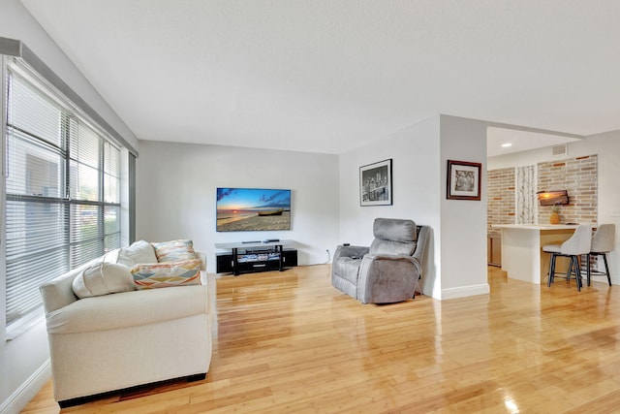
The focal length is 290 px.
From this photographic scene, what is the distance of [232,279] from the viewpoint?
459 centimetres

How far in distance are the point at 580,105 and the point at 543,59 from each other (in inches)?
60.3

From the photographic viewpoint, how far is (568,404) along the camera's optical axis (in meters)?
1.61

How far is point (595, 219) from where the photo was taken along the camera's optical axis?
4.43 metres

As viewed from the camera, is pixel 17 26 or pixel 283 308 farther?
pixel 283 308

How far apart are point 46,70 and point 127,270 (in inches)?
52.5

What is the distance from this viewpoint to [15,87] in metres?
1.73

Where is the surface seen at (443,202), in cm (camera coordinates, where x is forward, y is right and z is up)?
(354, 164, 6)

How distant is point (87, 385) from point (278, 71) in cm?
252

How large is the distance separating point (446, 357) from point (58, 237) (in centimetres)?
311

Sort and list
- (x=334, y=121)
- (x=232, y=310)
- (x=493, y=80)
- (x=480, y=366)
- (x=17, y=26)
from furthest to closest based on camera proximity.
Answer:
(x=334, y=121), (x=232, y=310), (x=493, y=80), (x=480, y=366), (x=17, y=26)

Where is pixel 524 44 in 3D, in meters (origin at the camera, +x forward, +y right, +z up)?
(2.03, 1.51, 1.15)

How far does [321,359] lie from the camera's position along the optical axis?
2119 millimetres

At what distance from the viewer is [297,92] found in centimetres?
288

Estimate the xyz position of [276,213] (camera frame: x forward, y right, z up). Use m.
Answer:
(5.50, -0.64, -0.13)

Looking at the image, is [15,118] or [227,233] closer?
[15,118]

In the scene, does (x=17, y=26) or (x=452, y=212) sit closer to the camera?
(x=17, y=26)

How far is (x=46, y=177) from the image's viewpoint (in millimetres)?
2094

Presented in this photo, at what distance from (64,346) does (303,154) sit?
475cm

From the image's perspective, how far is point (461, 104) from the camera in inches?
124

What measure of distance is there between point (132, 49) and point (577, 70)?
3.56m

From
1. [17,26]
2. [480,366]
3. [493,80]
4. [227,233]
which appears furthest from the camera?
[227,233]

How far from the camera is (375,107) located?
3.28m
